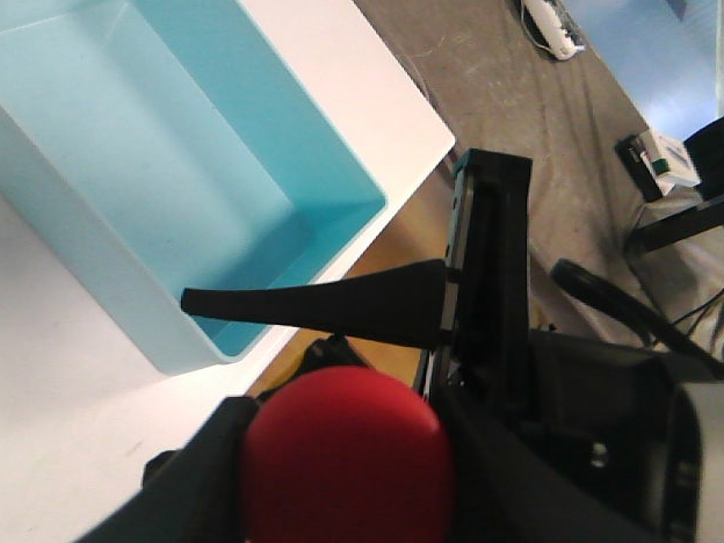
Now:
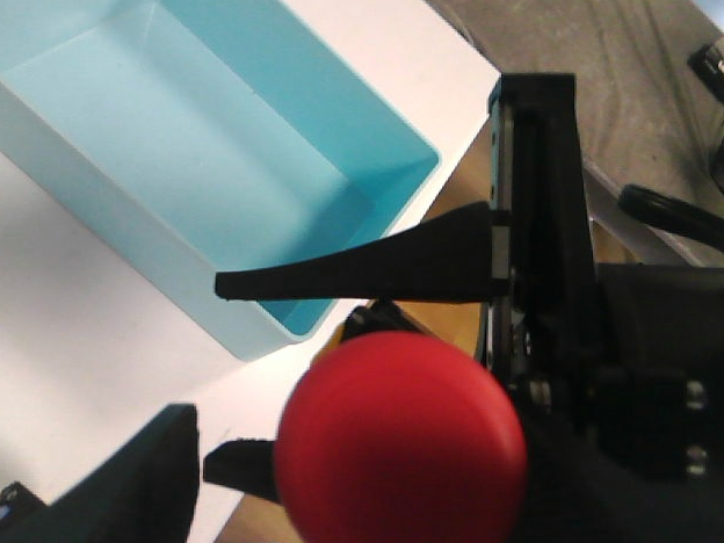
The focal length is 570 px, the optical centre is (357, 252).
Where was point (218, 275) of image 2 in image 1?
[187, 291]
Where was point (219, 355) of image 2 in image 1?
[140, 366]
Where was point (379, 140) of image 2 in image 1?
[332, 175]
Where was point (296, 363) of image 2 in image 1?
[222, 383]
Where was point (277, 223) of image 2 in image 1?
[219, 240]
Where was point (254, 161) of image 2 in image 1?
[205, 175]
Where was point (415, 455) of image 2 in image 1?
moved
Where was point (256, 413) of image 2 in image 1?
[172, 429]
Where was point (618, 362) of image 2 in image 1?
[541, 421]
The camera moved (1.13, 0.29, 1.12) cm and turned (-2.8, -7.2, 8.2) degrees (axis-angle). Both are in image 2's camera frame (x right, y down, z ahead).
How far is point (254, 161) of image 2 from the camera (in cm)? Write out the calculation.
In image 1: (205, 175)
Lens distortion: small
With the camera's turn undone = (205, 175) rotated by (2.8, 7.2, -8.2) degrees = (268, 166)
Disparity in x = 268 - 254 = 14 px
Pixels from centre = 268 - 357 = -89 px
Depth = (focal length × move right - pixels from centre × move ahead) / disparity = (570 × 1.13 - (-89) × 1.12) / 14 = (644.1 - (-99.68)) / 14 = 743.78 / 14 = 53.1 cm
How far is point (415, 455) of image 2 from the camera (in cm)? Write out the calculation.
In image 1: it moved, so can't triangulate
Depth by eye ≈ 8.9 cm
